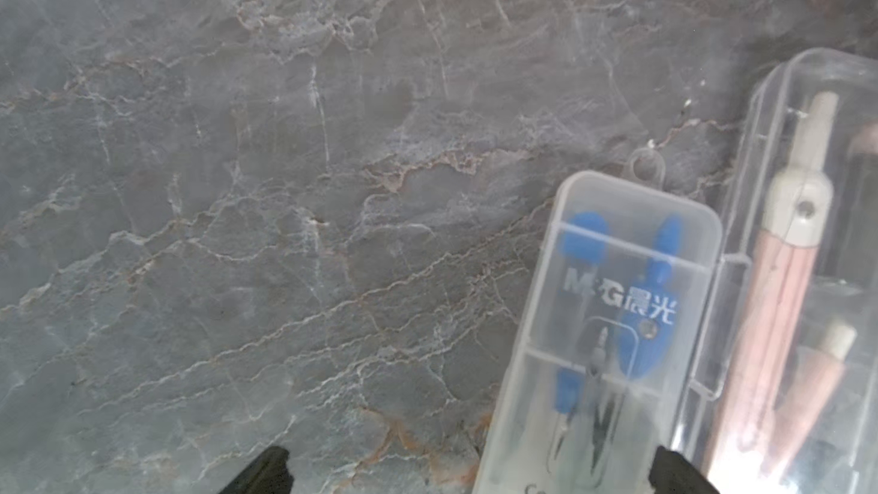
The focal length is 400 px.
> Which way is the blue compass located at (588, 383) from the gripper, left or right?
Looks like right.
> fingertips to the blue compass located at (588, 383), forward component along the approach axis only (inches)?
Around 0.9 inches forward.
